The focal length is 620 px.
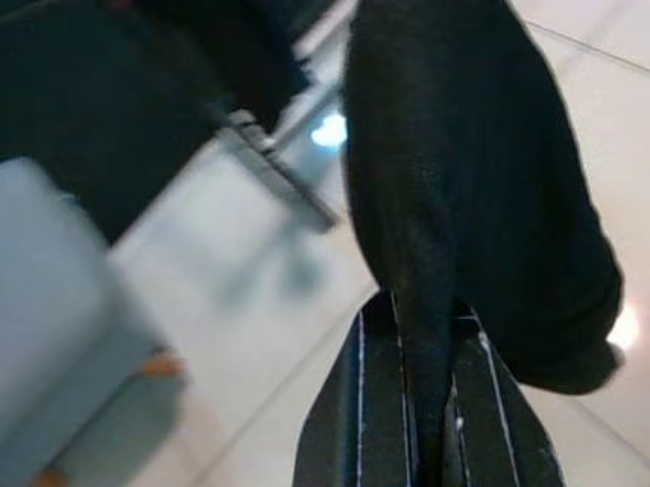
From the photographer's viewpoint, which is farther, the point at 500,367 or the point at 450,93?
the point at 450,93

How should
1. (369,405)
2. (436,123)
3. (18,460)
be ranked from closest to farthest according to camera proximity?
(369,405) → (436,123) → (18,460)

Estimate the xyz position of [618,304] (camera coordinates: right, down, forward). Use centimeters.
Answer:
(9.1, 1.9, 18.6)

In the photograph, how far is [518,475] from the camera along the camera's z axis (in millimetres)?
67

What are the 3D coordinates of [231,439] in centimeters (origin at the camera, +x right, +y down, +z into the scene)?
(-16.9, 35.5, 114.3)

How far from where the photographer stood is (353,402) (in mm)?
75

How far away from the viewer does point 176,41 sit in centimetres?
99.3

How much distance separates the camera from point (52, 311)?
98.2cm

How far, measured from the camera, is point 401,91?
108 millimetres

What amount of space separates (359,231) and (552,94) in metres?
0.060

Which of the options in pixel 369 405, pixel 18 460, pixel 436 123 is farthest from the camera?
pixel 18 460

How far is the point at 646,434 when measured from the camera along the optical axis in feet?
2.841

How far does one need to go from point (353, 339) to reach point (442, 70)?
55 mm

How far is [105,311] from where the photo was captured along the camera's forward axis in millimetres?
964

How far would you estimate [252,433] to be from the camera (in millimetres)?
1129

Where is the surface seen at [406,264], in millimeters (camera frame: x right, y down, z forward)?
(12, 3, 87)

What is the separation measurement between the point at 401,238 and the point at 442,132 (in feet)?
0.083

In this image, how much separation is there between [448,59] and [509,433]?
0.071 meters

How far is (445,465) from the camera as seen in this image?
2.76 inches

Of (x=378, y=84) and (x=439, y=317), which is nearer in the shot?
(x=439, y=317)

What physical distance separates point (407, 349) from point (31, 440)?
1.074 meters

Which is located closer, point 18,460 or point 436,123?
point 436,123
